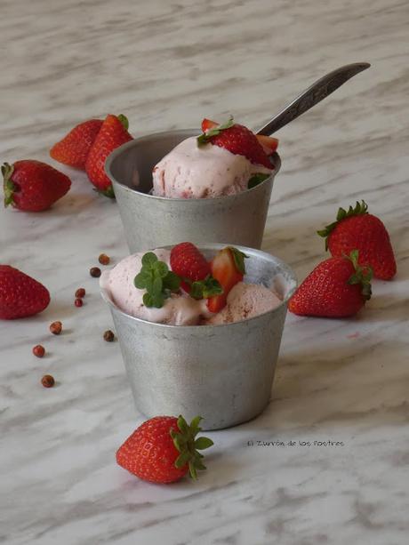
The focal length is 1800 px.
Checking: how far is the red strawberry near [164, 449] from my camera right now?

around 0.69m

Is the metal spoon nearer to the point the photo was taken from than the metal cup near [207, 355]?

no

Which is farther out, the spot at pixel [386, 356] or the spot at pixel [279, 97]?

the spot at pixel [279, 97]

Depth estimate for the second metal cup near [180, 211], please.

around 0.81m

